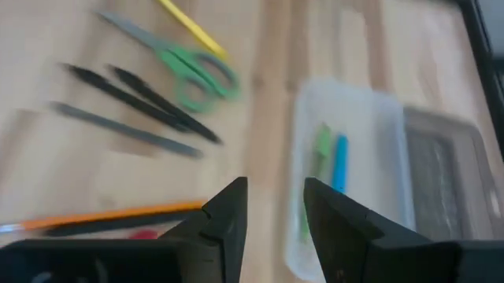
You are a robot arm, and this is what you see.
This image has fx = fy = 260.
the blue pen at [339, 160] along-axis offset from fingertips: 17.1 cm
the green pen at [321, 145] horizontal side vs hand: right
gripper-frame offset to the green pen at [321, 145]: right 7.1 cm, then down 5.3 cm, then forward 18.6 cm
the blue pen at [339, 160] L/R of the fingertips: right
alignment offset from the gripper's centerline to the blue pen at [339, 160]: right 8.9 cm, then down 6.5 cm
